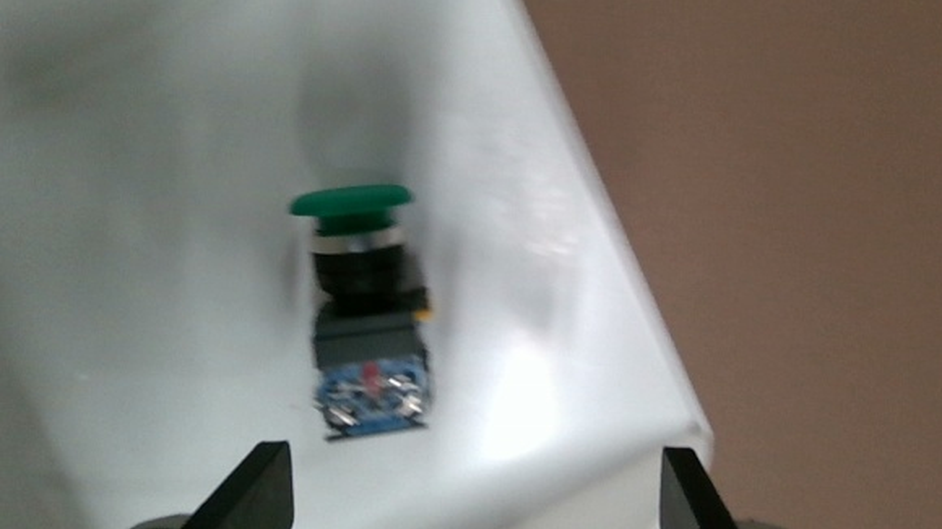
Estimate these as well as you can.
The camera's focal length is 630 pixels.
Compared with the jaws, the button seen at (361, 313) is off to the left.
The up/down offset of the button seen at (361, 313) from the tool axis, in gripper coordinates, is 1.1 inches up.
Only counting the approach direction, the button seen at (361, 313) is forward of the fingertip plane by 1.6 inches.
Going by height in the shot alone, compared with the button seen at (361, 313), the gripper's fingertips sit lower.
